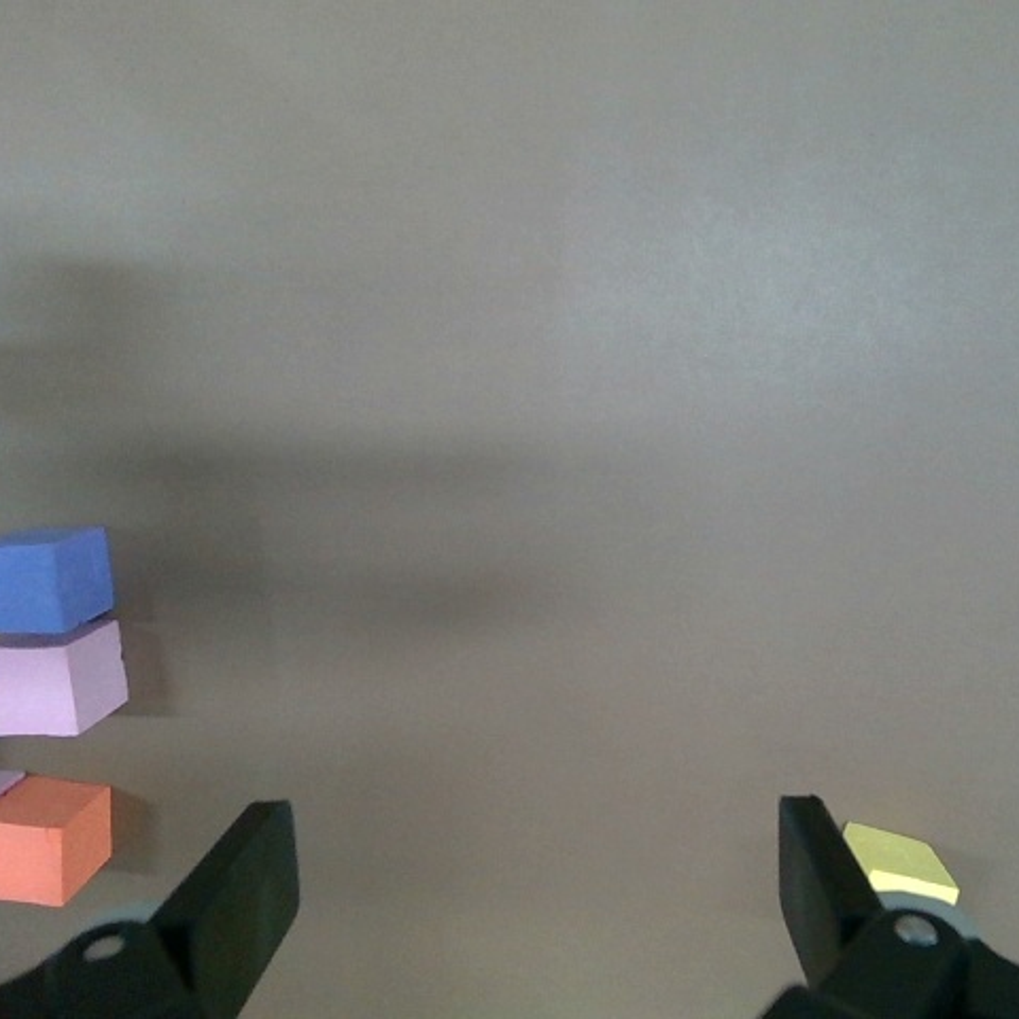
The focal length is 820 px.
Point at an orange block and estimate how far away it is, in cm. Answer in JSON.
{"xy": [43, 839], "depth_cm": 55.3}
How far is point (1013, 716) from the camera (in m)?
0.578
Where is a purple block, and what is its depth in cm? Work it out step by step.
Position in the image: (41, 688)
Edges: (46, 637), (61, 736)
Size in pixels = sqrt((61 - 46)**2 + (736 - 637)**2) = 100 px
Physical size ~ 6.6 cm
Depth = focal length * physical size / size in pixels = 820 * 6.6 / 100 = 54.1 cm
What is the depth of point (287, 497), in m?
0.564
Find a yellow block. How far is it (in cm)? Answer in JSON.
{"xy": [901, 862], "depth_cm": 56.1}
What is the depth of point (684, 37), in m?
0.504
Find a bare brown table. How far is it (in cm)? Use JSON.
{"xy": [716, 319], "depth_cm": 53.4}
